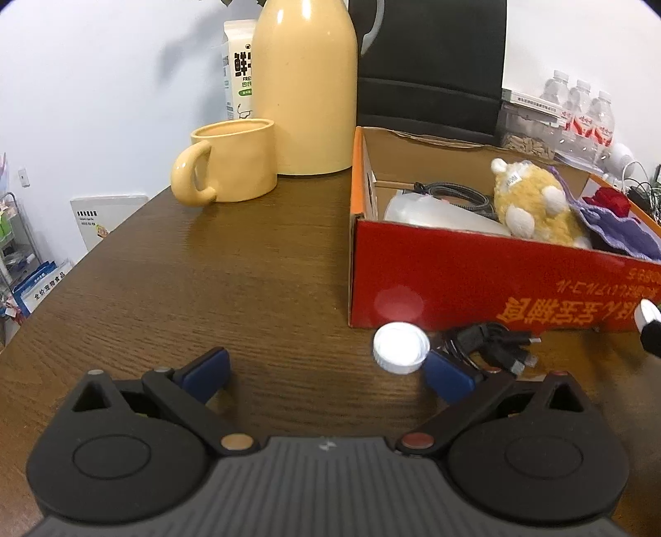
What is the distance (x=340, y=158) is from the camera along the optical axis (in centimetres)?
37.3

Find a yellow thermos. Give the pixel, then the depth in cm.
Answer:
(305, 86), 30.7 cm

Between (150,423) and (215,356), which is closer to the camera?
(150,423)

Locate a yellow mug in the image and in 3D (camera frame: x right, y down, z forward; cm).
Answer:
(231, 163), at (-9.9, -11.4, 29.0)

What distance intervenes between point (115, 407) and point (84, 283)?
213 millimetres

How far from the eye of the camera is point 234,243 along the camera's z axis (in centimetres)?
25.2

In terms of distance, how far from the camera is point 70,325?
0.552 feet

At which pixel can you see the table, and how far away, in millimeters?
(247, 269), 224 millimeters

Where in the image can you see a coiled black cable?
(491, 343)

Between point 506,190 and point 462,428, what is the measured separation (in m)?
0.173

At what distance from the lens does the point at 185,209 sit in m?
0.308

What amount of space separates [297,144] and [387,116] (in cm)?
19.1

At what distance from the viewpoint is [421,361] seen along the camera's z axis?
5.86 inches

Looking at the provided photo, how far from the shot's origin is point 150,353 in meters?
0.158

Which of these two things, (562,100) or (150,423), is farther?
(562,100)

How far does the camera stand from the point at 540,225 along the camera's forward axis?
0.568ft

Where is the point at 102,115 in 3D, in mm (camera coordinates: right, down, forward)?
(-634, -451, 602)

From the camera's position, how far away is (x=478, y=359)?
155mm

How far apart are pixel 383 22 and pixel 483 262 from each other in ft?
1.462

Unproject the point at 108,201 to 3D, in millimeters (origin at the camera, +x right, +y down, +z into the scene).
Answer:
(-691, -233, 770)
